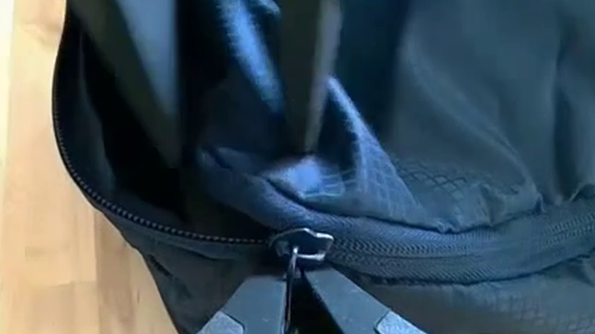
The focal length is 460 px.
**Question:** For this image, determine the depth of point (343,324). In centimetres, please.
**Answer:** 6.9 centimetres

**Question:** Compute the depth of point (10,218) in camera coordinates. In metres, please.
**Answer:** 0.200 metres

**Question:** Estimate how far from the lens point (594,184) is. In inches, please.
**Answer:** 6.0 inches

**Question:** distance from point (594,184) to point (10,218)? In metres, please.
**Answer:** 0.233 metres

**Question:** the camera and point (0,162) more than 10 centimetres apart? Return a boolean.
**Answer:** True

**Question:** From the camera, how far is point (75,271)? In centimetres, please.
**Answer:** 19.1 centimetres

